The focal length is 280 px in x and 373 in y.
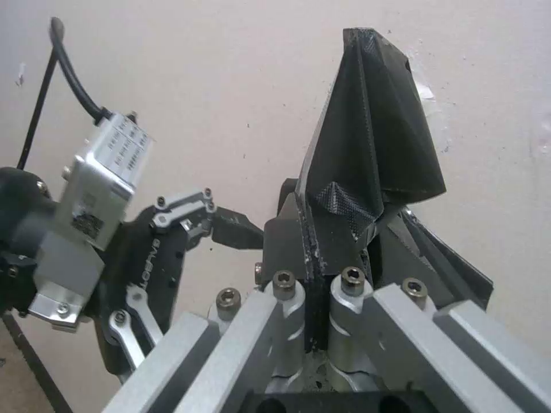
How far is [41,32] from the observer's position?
0.941 meters

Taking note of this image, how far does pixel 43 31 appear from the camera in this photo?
936 mm

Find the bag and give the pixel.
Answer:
(373,131)

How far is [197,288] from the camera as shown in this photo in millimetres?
563
